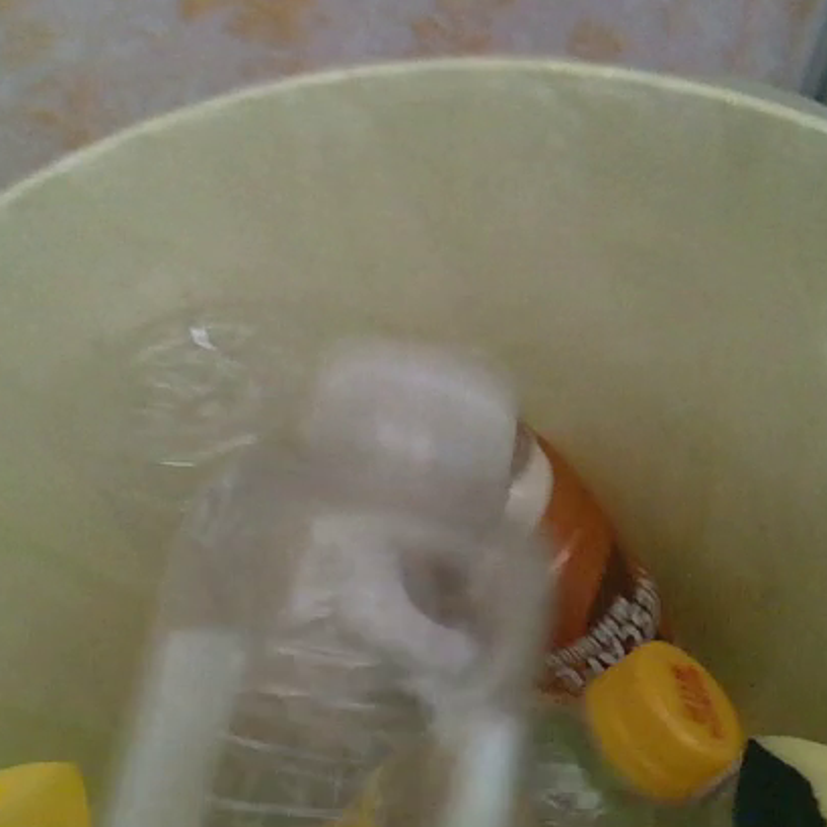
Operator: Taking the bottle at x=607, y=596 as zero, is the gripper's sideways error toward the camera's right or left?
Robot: left
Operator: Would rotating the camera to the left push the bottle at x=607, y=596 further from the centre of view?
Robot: yes
